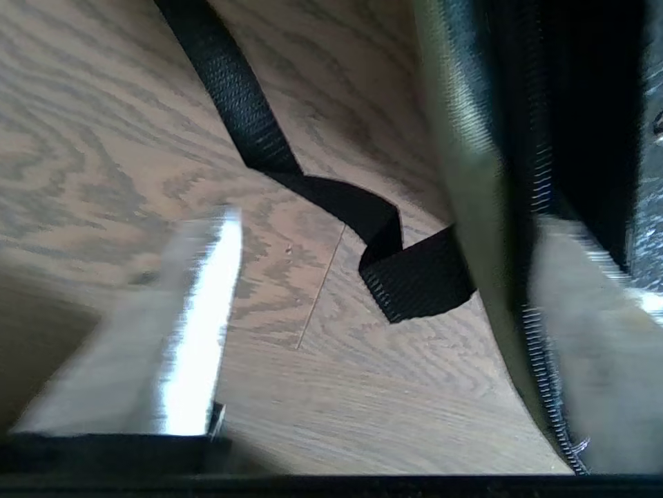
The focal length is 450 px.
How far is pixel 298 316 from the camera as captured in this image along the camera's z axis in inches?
12.62

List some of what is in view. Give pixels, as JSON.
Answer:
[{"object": "black strap", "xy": [311, 187]}]

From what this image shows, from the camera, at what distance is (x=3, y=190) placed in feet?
0.930

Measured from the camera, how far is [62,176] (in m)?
0.274

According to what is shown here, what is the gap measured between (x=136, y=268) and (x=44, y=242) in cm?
6.3

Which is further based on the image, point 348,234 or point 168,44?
point 348,234

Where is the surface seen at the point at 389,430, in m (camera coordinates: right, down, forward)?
(0.051, 0.160, 0.388)

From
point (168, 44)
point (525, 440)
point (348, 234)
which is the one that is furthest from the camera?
point (525, 440)

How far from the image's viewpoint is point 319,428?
0.395 metres

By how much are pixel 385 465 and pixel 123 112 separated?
370 mm

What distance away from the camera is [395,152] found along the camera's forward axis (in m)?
0.246

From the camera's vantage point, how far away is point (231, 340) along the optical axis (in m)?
0.341

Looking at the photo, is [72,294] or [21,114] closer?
[21,114]

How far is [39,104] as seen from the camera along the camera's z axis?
0.250 m

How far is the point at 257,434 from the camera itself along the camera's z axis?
407 mm

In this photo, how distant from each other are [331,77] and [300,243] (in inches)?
4.10

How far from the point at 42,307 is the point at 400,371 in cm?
27.9

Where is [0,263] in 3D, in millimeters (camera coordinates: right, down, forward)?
(-238, 11, 319)
